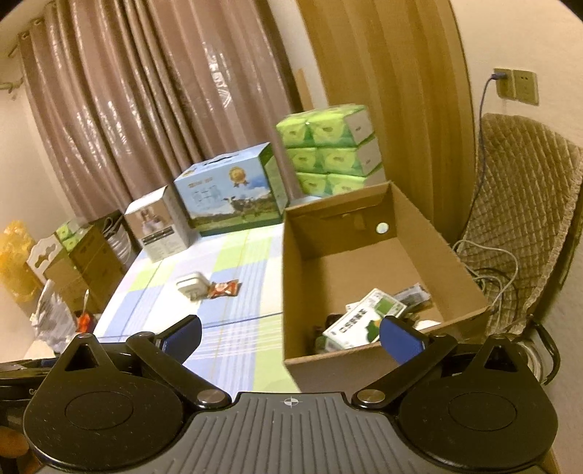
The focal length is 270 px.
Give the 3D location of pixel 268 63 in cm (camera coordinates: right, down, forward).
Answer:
(-11.9, -102.9, 123.3)

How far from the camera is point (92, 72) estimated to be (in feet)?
3.572

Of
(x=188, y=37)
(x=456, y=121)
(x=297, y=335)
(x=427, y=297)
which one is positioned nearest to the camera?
(x=297, y=335)

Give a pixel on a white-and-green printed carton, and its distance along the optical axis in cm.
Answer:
(364, 323), 32.6 cm

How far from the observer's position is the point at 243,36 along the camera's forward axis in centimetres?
115.2

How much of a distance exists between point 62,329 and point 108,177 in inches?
39.82

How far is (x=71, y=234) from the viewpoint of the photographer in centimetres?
121.7

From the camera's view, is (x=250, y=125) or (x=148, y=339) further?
(x=250, y=125)

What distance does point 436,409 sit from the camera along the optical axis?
0.048 metres

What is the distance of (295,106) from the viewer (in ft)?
4.541

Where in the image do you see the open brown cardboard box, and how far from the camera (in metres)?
(368, 270), 0.497 metres

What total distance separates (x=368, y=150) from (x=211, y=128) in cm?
114.1

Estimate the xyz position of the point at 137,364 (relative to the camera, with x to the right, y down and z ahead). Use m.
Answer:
(-0.049, 0.036, 0.073)

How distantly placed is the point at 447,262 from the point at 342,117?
16.00 inches

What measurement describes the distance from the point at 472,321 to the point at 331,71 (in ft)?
2.289

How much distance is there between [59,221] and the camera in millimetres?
1564

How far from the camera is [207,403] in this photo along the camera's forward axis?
2.15 inches

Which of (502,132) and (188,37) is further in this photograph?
(188,37)

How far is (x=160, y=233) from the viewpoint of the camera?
737 millimetres
